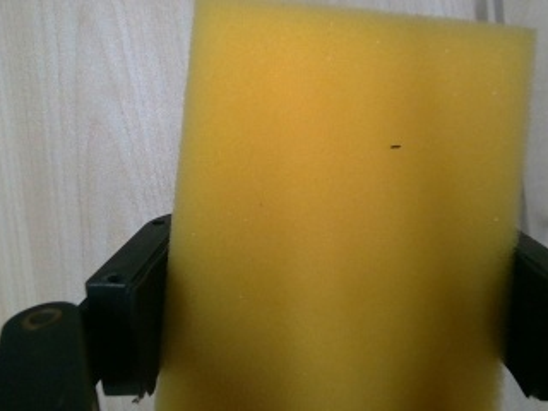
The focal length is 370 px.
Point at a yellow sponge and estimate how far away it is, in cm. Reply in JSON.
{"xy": [345, 213], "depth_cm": 6.2}
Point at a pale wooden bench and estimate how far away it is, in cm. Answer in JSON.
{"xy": [53, 129], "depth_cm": 14.7}
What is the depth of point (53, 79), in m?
0.147
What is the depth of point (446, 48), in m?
0.063
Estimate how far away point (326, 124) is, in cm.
6.2
